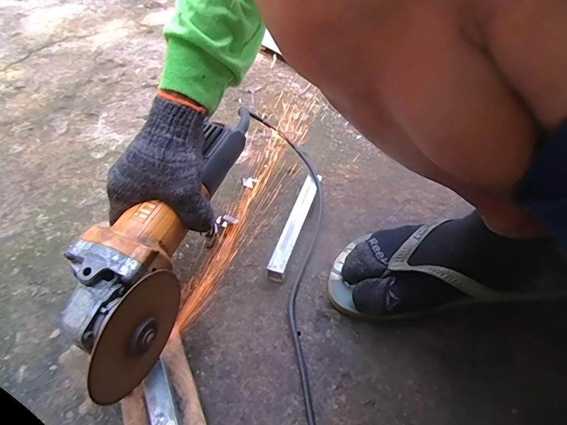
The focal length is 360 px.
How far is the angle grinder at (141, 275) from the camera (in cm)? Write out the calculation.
Edges: (213, 122), (101, 406)
Actual span ~ 29.6 cm
Span in the image = sqrt((213 - 101)**2 + (406 - 122)**2) = 305 px
Distance = focal length * actual span / span in the image = 360 * 29.6 / 305 = 34.9 cm
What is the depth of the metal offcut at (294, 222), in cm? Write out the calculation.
Edges: (311, 177), (272, 280)
Actual span ~ 13.9 cm
Span in the image = sqrt((311 - 272)**2 + (280 - 177)**2) = 110 px
Distance = focal length * actual span / span in the image = 360 * 13.9 / 110 = 45.5 cm
